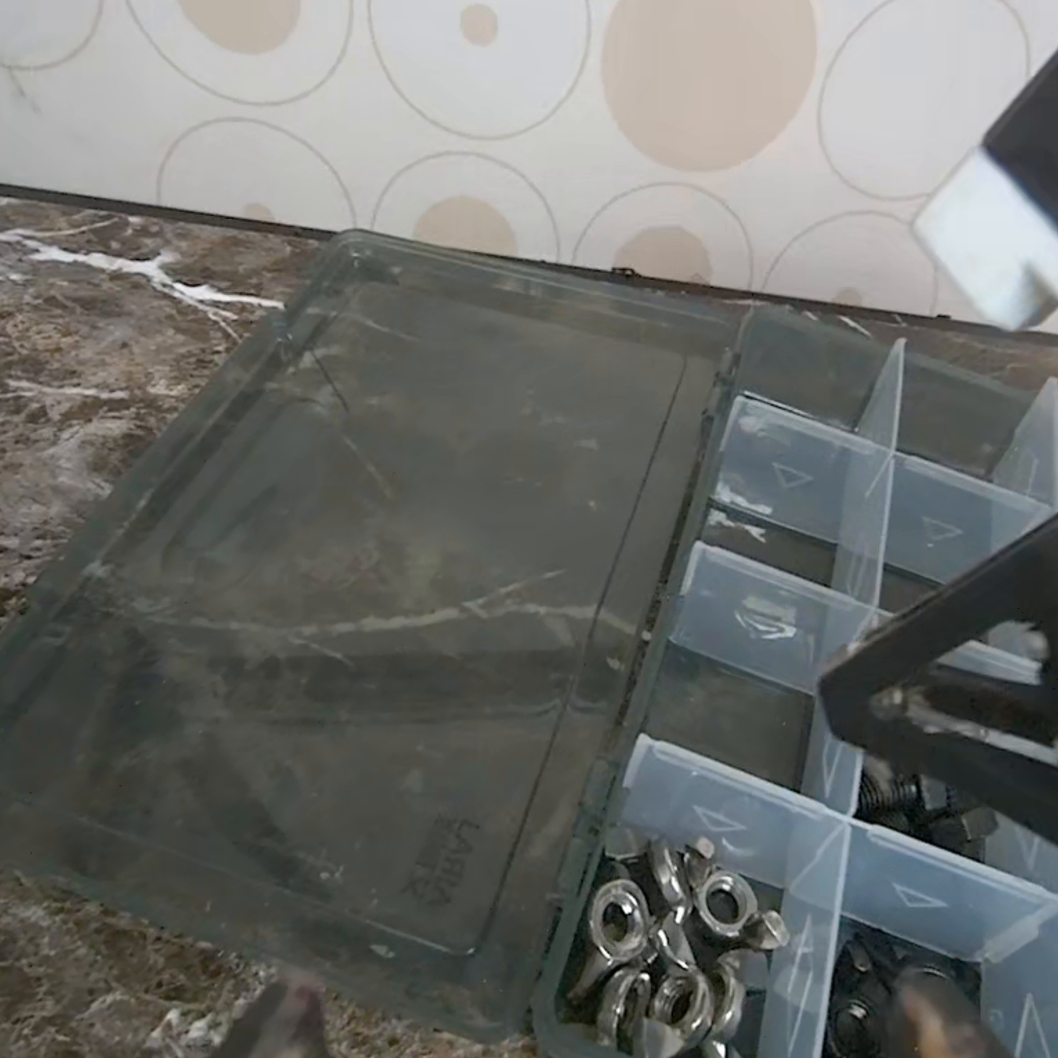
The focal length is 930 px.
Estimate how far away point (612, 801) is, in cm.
26.7
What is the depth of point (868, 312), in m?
0.546
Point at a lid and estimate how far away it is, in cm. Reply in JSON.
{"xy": [276, 730], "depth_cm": 31.0}
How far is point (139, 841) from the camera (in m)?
0.282
